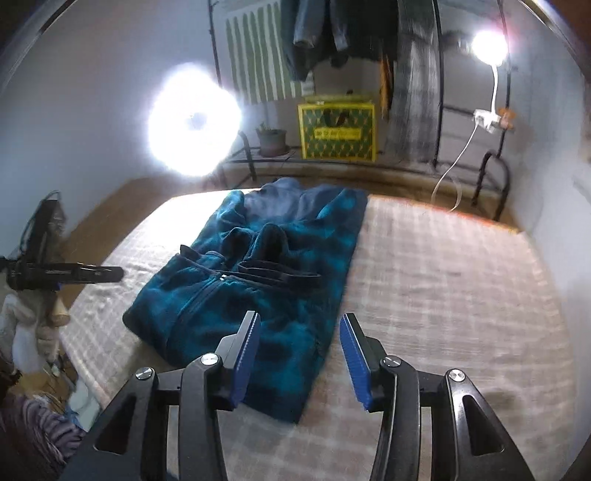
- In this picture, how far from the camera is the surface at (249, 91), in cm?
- About 95.7 centimetres.
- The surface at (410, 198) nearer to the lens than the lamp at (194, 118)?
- No.
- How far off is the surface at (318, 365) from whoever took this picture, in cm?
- About 25.0 centimetres.
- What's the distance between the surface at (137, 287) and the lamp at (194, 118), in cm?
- About 61.4 centimetres.
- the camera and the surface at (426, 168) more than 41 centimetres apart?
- Yes.
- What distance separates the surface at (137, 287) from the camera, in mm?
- About 419 millimetres.
